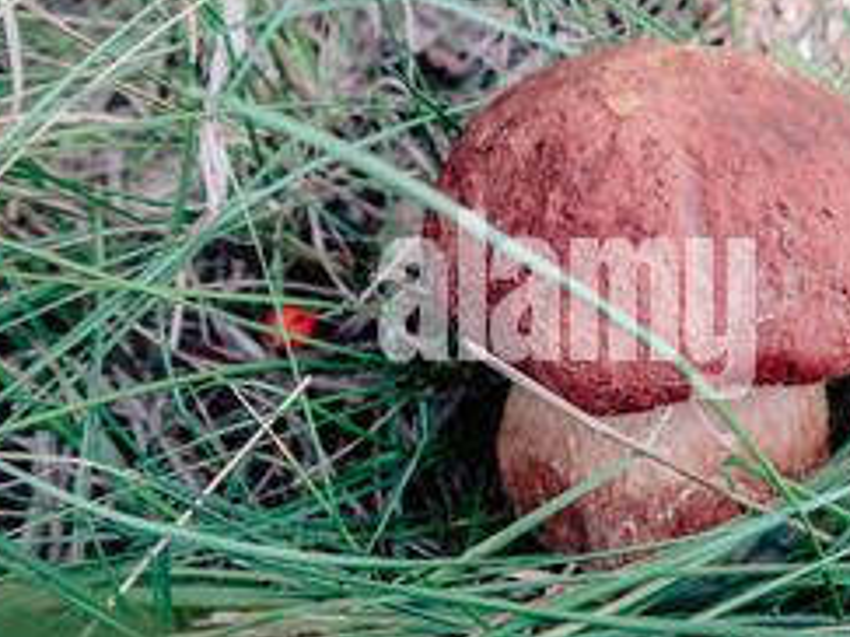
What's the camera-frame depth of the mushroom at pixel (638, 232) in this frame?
Relative to the camera, the mushroom at pixel (638, 232) sits at a depth of 8.7 in.

